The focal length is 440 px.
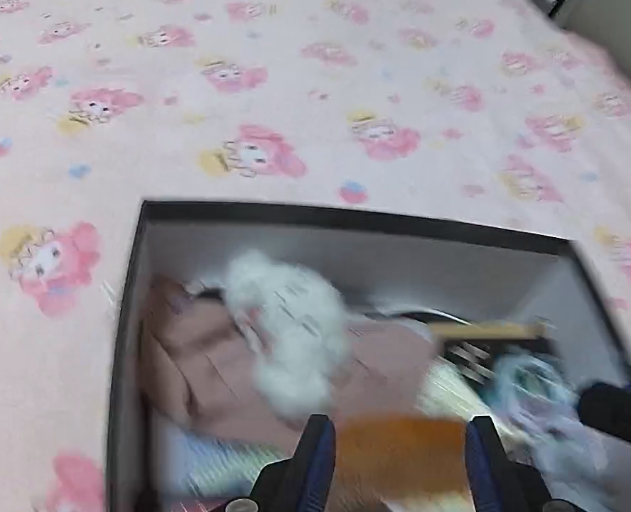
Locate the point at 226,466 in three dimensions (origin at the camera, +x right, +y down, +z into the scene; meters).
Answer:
(-0.050, 0.107, 0.207)

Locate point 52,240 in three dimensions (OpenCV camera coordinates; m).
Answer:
(-0.216, -0.020, 0.311)

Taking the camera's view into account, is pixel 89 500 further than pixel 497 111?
No

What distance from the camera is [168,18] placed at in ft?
1.953

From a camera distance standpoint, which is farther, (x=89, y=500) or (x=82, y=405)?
(x=82, y=405)

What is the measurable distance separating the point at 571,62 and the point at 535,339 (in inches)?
27.84

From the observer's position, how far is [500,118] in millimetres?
578

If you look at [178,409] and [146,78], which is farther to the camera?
[146,78]

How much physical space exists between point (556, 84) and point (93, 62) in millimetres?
733

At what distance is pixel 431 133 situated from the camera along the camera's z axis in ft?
1.684

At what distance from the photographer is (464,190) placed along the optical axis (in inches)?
17.74

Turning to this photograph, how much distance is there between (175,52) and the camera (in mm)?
526

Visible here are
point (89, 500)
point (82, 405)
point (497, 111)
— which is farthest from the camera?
point (497, 111)

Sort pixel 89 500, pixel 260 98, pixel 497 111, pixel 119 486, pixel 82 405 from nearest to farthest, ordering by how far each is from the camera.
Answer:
pixel 119 486 → pixel 89 500 → pixel 82 405 → pixel 260 98 → pixel 497 111

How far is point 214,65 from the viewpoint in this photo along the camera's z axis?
0.517 metres

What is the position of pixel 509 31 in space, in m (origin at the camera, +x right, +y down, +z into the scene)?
(0.374, -0.487, 0.766)

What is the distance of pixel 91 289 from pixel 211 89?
287 millimetres

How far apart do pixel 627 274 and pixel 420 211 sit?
0.263 m

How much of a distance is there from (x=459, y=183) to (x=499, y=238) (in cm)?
19.4

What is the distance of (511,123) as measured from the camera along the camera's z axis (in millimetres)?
578

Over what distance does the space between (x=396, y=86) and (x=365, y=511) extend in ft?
1.758

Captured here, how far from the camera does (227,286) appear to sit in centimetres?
25.8

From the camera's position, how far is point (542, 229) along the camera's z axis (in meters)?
0.435
